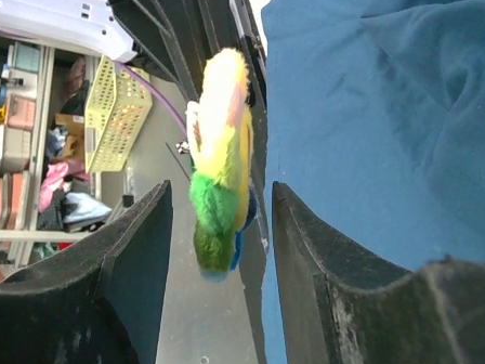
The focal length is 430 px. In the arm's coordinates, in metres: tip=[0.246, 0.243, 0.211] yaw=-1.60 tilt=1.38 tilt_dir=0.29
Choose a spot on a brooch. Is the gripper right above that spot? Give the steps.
Brooch: at (218, 155)
Going straight down, the gripper lands at: (481, 218)
Error right in the picture: about 0.042 m (as if seen from straight overhead; perspective puts the point's pixel left of the landing spot)
Error up in the picture: about 0.000 m
Picture right, in the arm's axes = (cos(yaw), sin(yaw)) = (cos(-1.60), sin(-1.60)) = (-0.029, -1.000)
Picture up, in the arm's axes = (-sin(yaw), cos(yaw)) = (1.000, -0.029)
Move = error right * picture right + error up * picture up = 0.042 * (-0.029, -1.000) + 0.000 * (1.000, -0.029) = (-0.001, -0.042) m
Target = tip + move = (0.246, 0.243) + (-0.001, -0.042) = (0.245, 0.201) m
Distance to move = sqrt((-0.001)^2 + (-0.042)^2) = 0.042 m
Lined up (within 0.02 m)? 0.042 >= 0.02, so no
